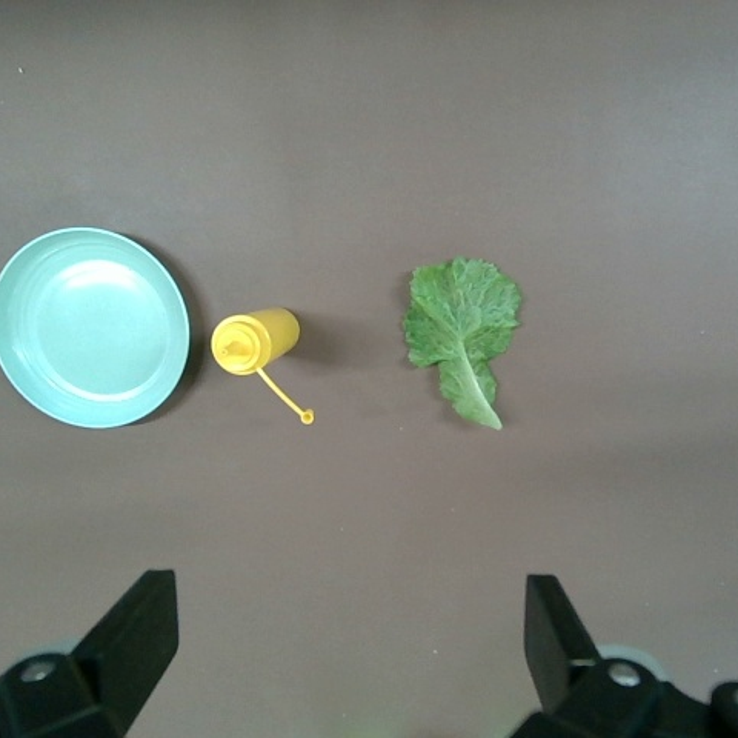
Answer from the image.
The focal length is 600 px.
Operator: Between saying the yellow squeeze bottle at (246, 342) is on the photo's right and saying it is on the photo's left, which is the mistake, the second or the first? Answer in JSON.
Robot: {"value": "the first"}
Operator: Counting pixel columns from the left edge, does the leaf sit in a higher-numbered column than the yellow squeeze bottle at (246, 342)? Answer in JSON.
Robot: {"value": "yes"}
